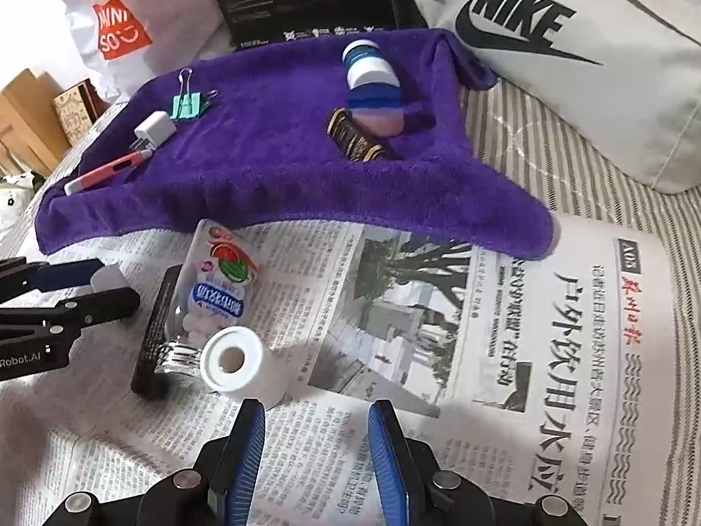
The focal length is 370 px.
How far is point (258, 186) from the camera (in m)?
0.187
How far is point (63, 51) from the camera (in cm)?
51.5
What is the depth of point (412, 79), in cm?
24.5
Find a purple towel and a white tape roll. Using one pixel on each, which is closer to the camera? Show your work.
Purple towel: pixel (290, 92), depth ~ 28.0 cm
White tape roll: pixel (237, 364), depth ~ 14.8 cm
Compare the depths: 14.8 < 28.0
Answer: white tape roll
